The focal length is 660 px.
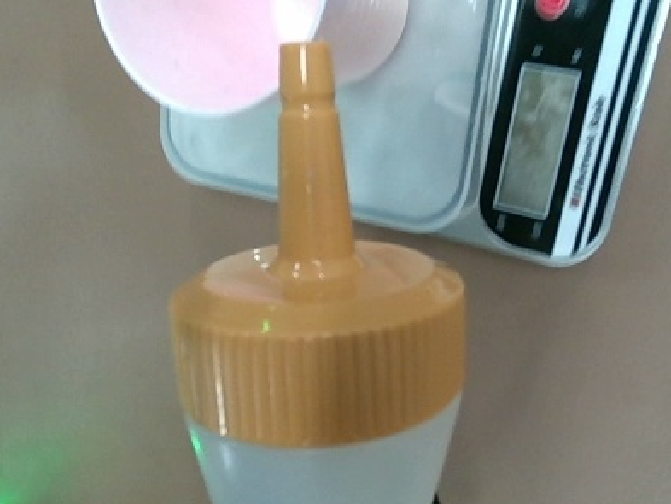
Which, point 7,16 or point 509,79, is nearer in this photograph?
point 509,79

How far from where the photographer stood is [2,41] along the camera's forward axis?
0.395 meters

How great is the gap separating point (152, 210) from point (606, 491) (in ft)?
0.893

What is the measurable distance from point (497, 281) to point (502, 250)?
0.029 m

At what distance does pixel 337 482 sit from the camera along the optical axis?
0.329 feet

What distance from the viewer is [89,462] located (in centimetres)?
45.4

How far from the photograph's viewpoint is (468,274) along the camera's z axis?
0.963 feet

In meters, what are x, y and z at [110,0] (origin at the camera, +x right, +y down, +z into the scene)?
(-0.063, -0.071, 0.196)

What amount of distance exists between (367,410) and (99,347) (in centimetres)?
35.8

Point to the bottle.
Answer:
[325,436]

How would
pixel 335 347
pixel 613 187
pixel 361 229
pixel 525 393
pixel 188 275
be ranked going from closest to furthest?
pixel 335 347, pixel 613 187, pixel 525 393, pixel 361 229, pixel 188 275

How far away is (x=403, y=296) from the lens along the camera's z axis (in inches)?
3.98

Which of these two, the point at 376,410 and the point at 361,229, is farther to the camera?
the point at 361,229

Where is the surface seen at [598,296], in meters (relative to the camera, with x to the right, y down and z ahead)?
(0.110, 0.019, 0.268)

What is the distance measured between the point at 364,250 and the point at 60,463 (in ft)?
1.414

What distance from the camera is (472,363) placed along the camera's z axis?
0.994ft

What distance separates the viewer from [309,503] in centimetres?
10.2

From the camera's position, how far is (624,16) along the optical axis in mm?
224
